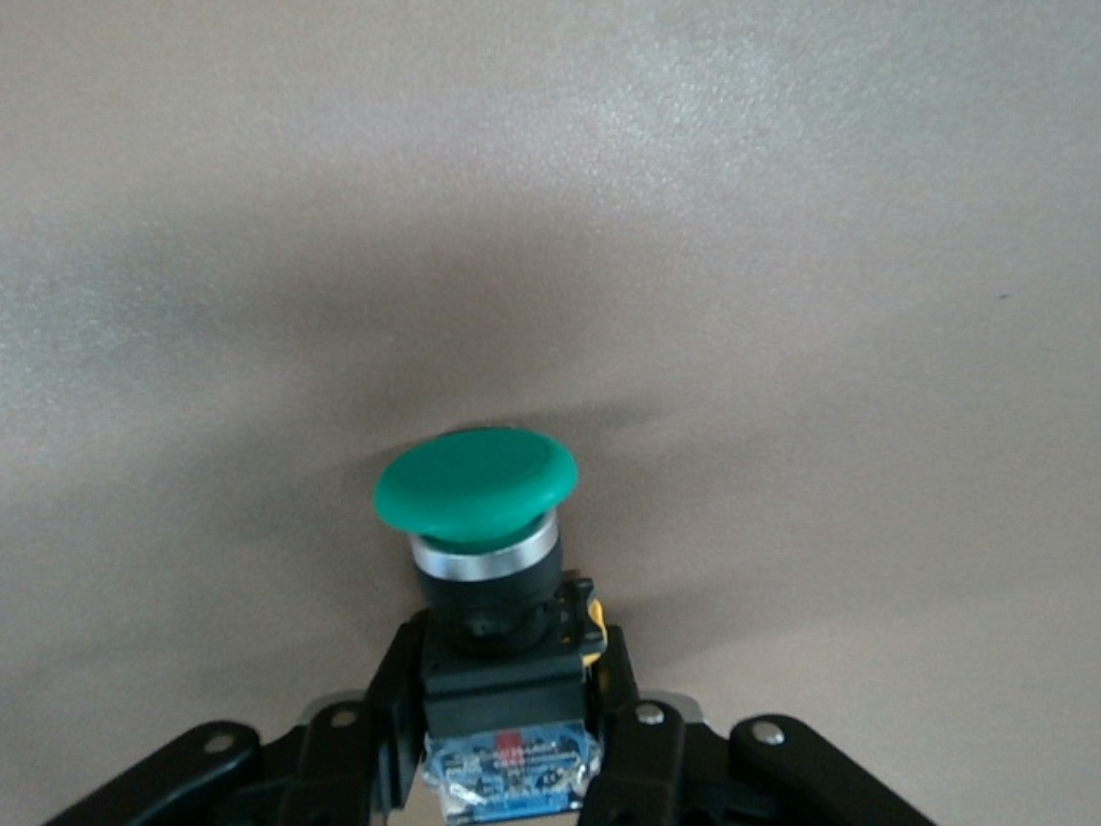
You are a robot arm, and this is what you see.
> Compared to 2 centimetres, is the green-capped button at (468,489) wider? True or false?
True.
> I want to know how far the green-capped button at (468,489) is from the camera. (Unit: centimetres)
Approx. 12.4 centimetres.
